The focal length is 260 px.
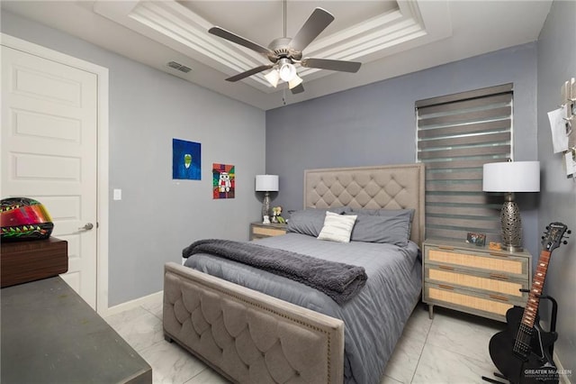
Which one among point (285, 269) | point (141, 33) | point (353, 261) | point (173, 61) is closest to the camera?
point (285, 269)

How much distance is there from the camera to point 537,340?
1.52 metres

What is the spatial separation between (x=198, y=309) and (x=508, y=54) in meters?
3.71

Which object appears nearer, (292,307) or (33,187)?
(292,307)

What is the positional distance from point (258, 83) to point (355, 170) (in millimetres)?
1759

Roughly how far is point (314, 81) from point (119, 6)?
2.21 meters

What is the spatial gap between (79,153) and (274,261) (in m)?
2.23

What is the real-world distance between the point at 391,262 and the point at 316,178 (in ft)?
6.44

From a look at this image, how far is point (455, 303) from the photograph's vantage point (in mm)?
2455

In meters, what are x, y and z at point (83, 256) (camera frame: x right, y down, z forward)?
(-1.99, 0.63, 2.50)

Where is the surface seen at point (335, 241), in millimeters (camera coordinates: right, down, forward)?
(523, 543, 2838)

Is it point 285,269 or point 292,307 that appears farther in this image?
point 285,269

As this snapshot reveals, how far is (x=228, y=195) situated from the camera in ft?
12.9

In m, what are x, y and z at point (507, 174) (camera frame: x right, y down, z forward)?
(1.90, -0.15, 2.22)

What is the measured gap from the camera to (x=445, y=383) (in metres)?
1.70

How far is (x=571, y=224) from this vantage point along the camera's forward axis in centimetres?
162

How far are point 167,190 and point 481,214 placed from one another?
11.7 feet

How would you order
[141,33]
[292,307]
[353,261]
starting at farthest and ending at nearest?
[141,33], [353,261], [292,307]

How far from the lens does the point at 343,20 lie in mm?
2510

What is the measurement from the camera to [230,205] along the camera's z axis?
3.98 metres

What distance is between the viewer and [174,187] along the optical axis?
3234 millimetres

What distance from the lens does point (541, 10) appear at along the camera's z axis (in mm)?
2043

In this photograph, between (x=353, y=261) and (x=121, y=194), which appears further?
(x=121, y=194)
